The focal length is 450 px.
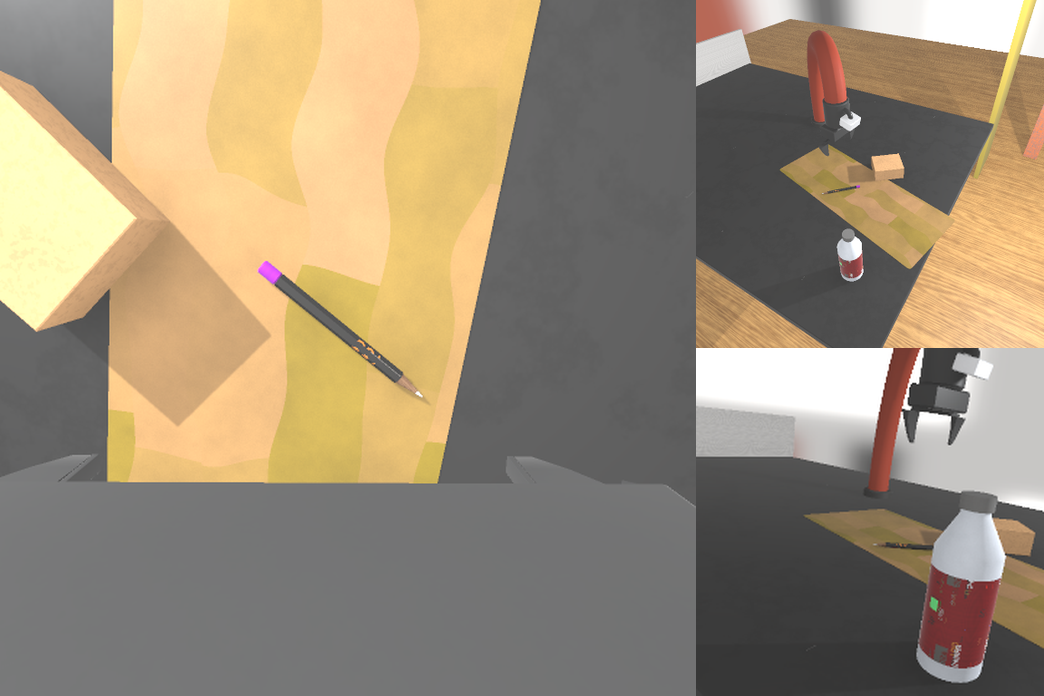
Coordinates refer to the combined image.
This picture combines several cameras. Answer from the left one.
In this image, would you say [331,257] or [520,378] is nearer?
[331,257]

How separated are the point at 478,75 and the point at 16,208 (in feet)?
0.87

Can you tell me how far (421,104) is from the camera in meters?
0.27

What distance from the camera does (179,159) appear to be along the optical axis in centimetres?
27.4

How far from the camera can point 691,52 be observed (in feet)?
0.85

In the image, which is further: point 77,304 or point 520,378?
point 520,378

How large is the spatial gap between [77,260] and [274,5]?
18.0 centimetres

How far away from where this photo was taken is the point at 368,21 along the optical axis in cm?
25.6

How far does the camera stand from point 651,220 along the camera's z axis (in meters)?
0.28

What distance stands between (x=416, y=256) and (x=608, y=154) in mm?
130

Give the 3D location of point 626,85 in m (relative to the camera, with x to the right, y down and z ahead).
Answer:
(0.164, -0.155, 0.264)

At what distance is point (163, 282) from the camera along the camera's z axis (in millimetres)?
292

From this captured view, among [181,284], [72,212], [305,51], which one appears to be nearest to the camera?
[72,212]

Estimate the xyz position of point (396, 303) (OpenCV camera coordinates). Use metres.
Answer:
(0.032, -0.029, 0.295)

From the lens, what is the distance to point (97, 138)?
27.2 cm

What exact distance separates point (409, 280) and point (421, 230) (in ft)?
0.10

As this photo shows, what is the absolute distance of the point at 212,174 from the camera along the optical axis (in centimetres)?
27.6
